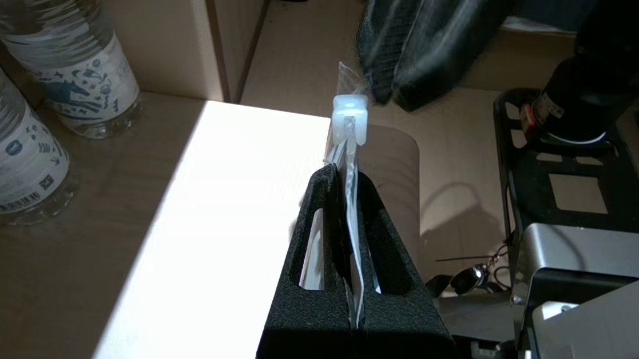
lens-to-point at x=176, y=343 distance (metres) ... 0.226
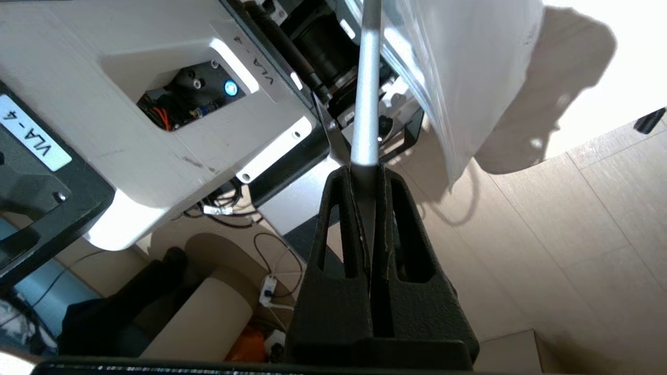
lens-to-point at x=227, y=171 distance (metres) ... 0.255
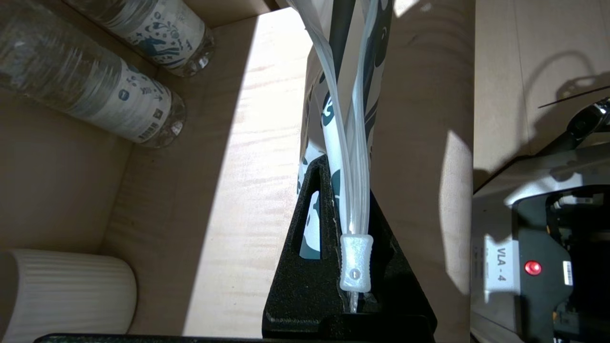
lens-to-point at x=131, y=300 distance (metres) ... 0.280
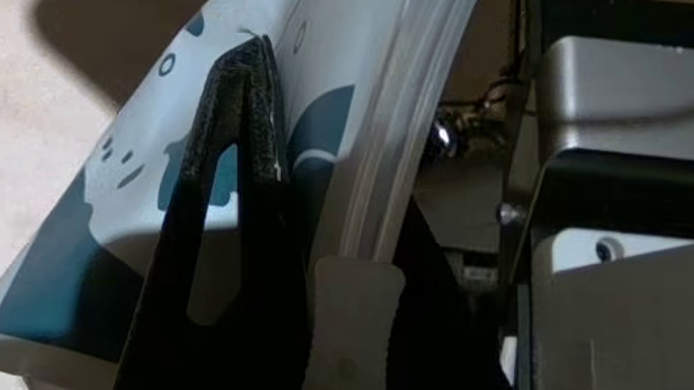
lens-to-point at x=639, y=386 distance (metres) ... 0.297
